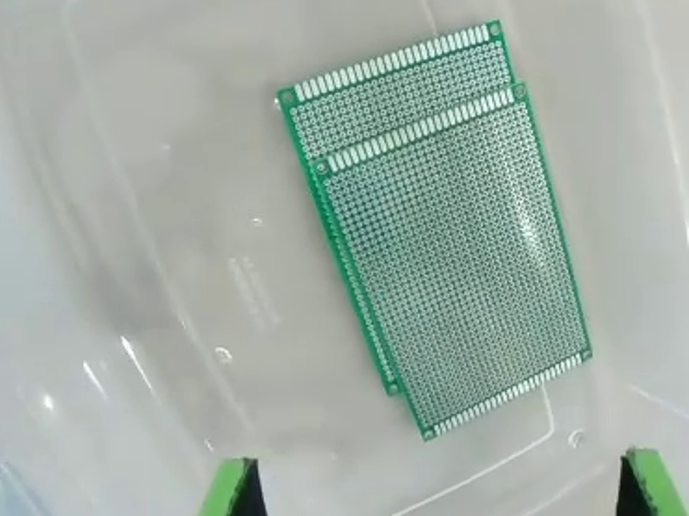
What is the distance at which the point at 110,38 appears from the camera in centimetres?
19.7

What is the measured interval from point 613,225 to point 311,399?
13.2 centimetres

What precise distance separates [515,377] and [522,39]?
132 millimetres

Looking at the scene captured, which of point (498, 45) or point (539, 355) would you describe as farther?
point (539, 355)

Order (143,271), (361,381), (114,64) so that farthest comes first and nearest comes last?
(361,381)
(143,271)
(114,64)

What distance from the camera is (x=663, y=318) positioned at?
8.67 inches

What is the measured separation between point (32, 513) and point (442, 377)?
17.7 centimetres

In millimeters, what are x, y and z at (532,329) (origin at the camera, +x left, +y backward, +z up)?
(-73, -254, -28)

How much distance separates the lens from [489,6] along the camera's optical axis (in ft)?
0.706

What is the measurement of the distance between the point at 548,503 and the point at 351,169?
184 millimetres

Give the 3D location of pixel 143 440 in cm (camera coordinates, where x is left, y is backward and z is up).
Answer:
(7.7, -23.9, -6.8)

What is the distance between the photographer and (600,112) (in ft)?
0.698

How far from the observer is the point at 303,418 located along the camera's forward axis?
0.249 metres

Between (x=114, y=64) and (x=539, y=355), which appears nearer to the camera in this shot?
(x=114, y=64)

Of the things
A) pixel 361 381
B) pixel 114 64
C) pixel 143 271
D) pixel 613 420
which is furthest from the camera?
pixel 613 420

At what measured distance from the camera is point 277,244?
227mm

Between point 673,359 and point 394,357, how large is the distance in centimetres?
10.4

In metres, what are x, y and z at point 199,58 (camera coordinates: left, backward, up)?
(0.047, -0.204, 0.063)

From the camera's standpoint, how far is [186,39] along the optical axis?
0.662ft

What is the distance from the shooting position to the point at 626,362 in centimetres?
26.1

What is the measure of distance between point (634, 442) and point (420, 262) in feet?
0.455

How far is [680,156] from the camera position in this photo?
175mm

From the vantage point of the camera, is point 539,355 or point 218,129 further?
point 539,355
